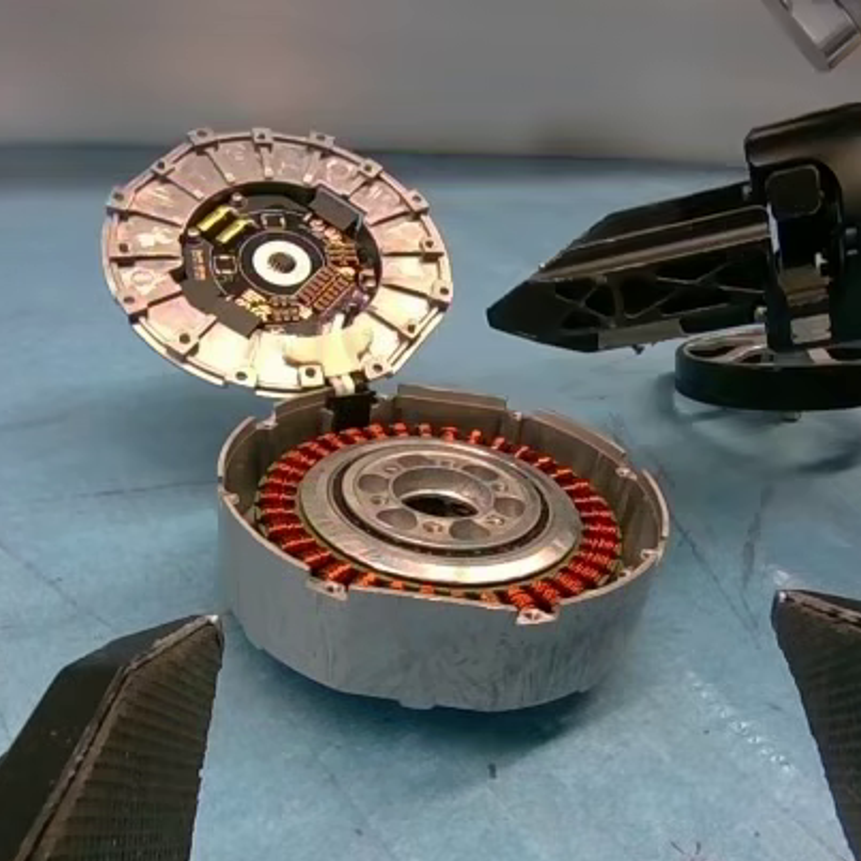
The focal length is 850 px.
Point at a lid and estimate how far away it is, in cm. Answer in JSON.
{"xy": [270, 257], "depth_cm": 22.4}
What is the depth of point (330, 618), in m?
0.15
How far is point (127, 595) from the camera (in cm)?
18.6
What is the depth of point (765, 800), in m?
0.16
